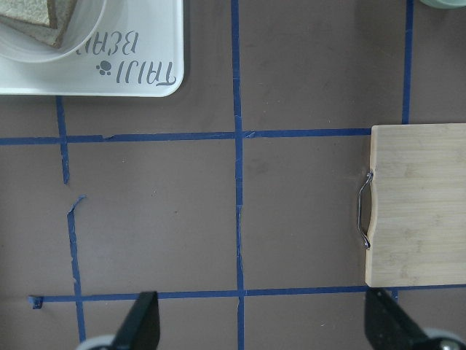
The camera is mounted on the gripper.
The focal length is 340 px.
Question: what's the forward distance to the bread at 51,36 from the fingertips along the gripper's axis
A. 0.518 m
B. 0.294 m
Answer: B

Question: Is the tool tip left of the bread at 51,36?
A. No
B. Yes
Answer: A

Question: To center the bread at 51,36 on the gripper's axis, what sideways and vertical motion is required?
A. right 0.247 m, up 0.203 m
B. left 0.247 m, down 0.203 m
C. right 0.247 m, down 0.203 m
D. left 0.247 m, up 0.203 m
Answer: D

